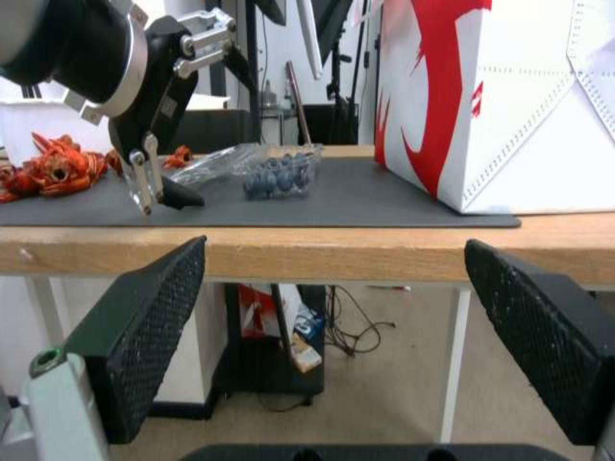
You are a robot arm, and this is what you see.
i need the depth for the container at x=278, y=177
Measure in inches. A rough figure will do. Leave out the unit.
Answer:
14
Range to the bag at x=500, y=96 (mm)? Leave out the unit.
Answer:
259
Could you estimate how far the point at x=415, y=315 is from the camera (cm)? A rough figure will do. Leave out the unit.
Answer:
170
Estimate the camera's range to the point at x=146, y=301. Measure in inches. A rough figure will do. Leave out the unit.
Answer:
3
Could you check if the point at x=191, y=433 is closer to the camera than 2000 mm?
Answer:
yes
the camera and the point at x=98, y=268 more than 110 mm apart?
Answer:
yes
